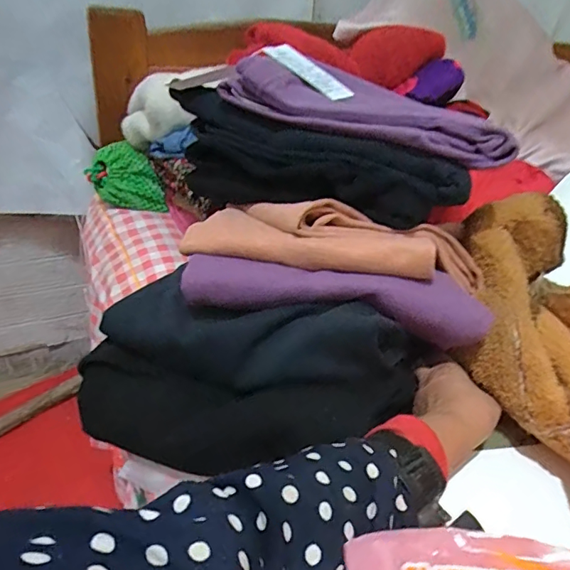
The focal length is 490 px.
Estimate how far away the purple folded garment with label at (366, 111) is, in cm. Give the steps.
Edges: (228, 76), (518, 147)
Actual size: about 31.3 cm
Size in the image = sqrt((518 - 228)^2 + (147 - 76)^2) = 299 px
Distance from the camera = focal length * actual size / size in the image = 490 * 31.3 / 299 = 51.3 cm
